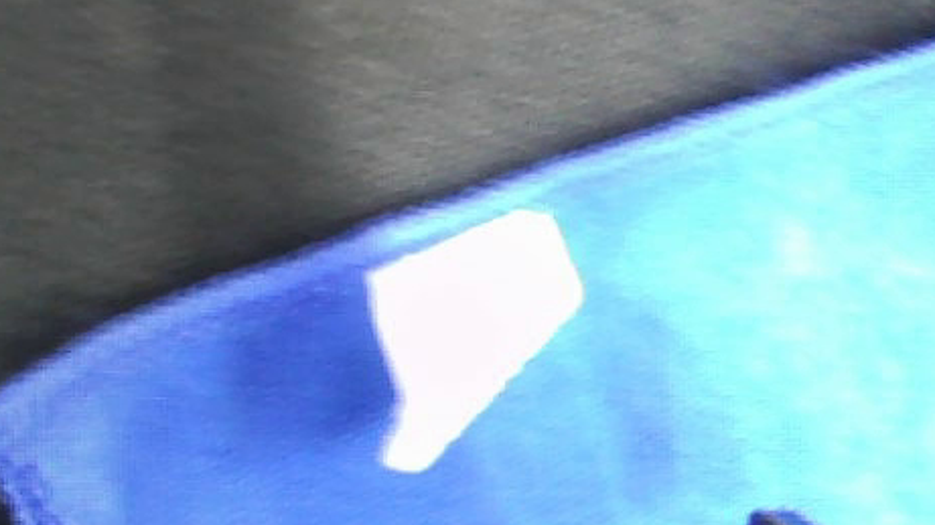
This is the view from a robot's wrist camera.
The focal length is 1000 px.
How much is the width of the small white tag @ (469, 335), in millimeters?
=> 30
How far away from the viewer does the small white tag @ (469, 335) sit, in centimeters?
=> 13.5
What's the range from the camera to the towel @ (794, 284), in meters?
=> 0.151
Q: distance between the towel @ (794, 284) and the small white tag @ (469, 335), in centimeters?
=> 5.2
